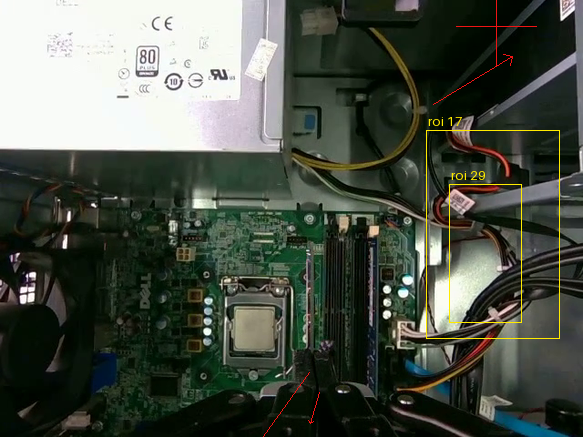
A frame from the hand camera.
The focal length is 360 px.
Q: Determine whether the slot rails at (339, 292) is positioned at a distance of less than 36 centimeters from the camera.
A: Yes.
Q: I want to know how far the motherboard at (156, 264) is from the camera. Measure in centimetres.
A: 27 centimeters.
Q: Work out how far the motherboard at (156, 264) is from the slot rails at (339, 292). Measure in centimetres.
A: 14 centimeters.
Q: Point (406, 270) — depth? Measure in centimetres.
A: 27 centimeters.
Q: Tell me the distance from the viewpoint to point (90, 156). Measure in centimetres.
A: 14 centimeters.
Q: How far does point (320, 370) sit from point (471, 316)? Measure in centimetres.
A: 14 centimeters.
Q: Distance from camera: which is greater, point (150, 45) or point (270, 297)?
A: Point (270, 297).
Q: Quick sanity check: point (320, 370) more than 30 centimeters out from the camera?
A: No.
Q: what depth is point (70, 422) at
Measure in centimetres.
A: 24 centimeters.
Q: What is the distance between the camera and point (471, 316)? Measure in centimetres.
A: 22 centimeters.
